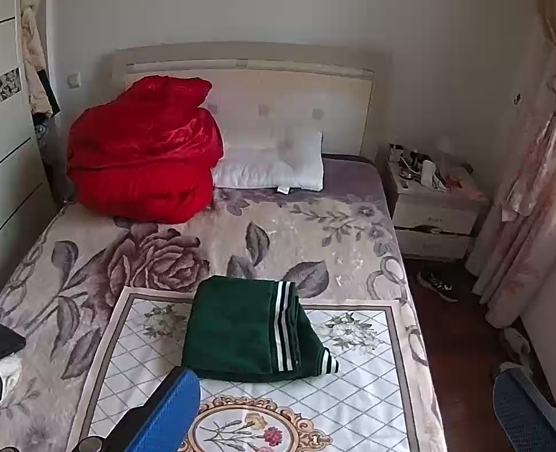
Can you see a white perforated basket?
Nope

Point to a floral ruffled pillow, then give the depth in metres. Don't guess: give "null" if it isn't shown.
null

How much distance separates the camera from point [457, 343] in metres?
1.62 meters

